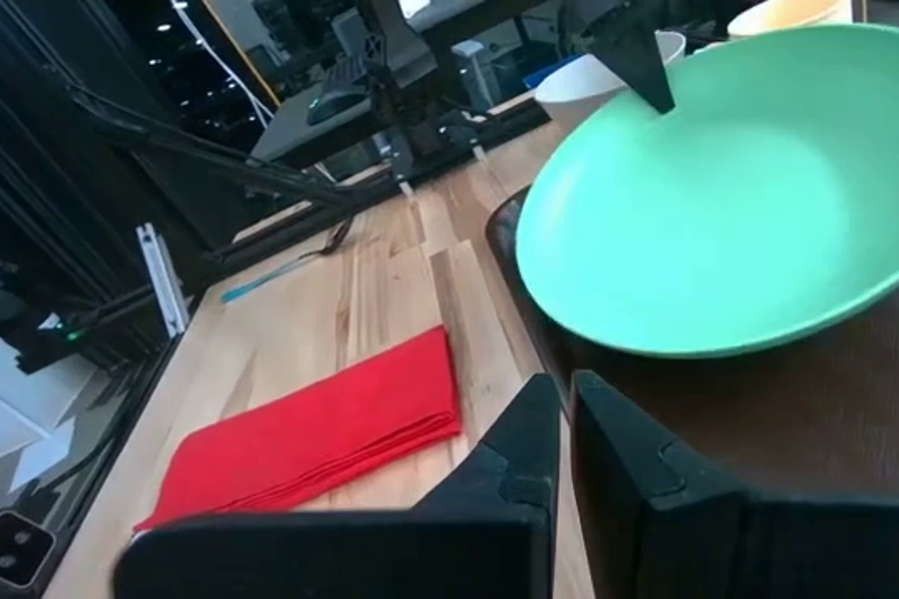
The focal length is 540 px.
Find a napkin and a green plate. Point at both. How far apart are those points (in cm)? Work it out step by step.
Napkin: at (277, 455), depth: about 37.5 cm
Green plate: at (733, 217), depth: about 33.8 cm
Offset across the image: about 34.2 cm
Depth offset = 37.5 - 33.8 = 3.7 cm
Distance = sqrt(offset across the image^2 + depth offset^2) = sqrt(34.2^2 + 3.7^2) = 34.4 cm
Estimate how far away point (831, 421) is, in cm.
24.5
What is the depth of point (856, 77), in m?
0.313
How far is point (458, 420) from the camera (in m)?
0.340
